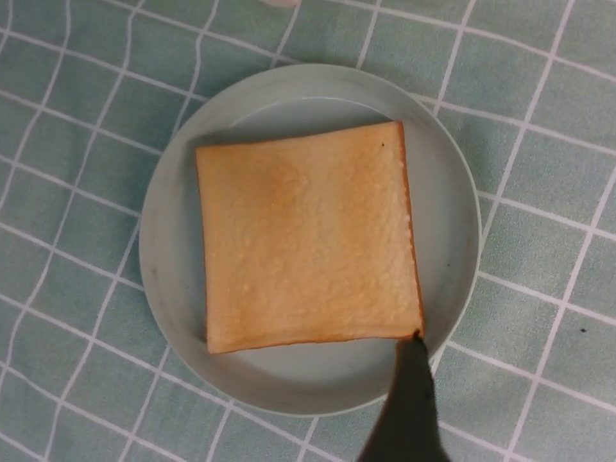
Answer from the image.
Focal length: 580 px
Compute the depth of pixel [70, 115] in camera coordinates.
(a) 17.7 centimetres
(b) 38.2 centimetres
b
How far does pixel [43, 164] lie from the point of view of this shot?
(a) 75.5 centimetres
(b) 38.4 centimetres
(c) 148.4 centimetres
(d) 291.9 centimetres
b
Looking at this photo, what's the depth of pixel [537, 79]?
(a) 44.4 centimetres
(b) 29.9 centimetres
b
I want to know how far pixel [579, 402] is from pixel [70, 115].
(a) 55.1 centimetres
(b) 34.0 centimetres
b
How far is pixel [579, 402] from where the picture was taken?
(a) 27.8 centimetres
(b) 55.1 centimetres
a
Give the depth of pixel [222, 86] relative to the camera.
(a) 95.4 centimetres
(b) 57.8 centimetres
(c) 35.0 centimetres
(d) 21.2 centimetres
c
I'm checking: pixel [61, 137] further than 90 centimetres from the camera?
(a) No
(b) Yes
a
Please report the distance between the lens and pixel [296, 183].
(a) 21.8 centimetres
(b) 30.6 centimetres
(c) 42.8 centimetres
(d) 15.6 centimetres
b
